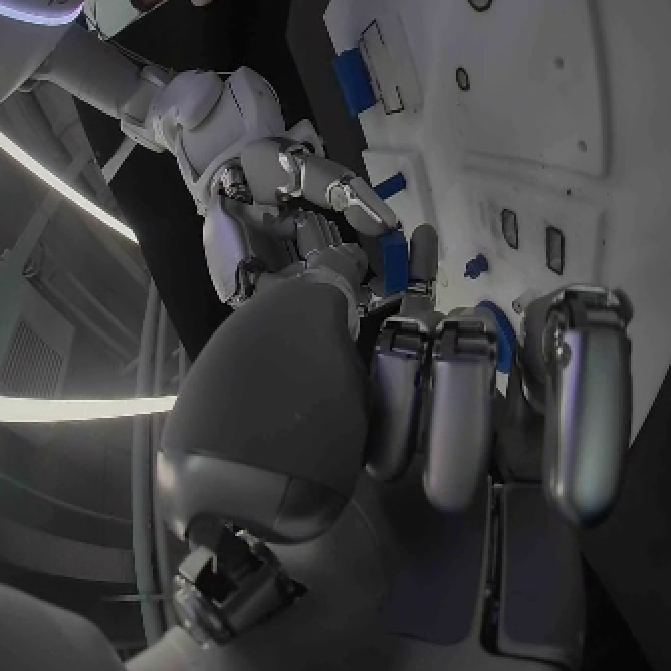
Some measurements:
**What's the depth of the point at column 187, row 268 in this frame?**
55.9 in

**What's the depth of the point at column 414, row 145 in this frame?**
9.2 in

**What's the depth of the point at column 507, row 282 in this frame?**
7.6 in

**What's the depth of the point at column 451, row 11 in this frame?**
3.9 in

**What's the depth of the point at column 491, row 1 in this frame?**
2.9 in

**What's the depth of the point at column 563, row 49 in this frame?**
2.3 in

